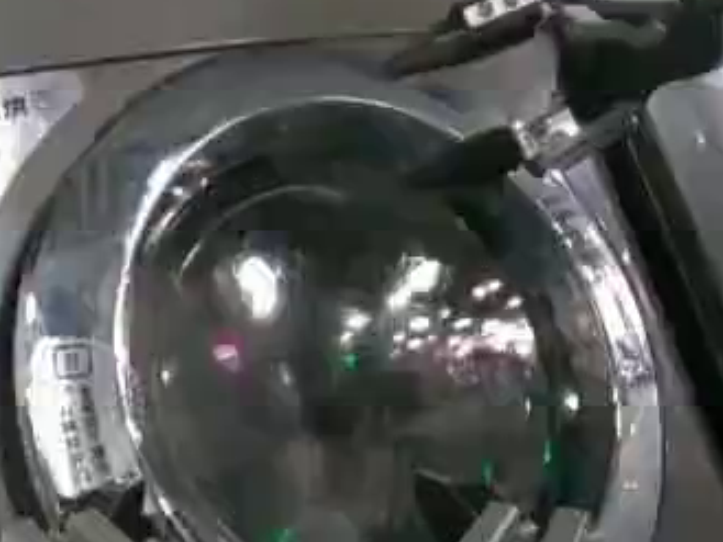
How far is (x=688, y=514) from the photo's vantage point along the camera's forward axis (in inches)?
27.94

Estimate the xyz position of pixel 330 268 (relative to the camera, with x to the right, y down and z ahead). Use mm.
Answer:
(-27, -1, 600)

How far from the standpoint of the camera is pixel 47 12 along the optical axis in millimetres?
609

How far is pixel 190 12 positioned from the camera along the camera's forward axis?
0.656 m

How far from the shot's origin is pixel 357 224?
0.608 metres

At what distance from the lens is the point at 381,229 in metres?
0.609

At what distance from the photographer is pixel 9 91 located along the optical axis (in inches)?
22.57

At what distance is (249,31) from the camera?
2.197 feet

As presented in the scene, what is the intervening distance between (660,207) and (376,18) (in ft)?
1.173

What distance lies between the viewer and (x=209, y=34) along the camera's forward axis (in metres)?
0.655

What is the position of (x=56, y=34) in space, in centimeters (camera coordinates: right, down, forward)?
(-26.2, -20.4, 60.4)

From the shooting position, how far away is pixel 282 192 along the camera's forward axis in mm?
605

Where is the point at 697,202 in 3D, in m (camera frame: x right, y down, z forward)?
(0.341, -0.068, 0.813)
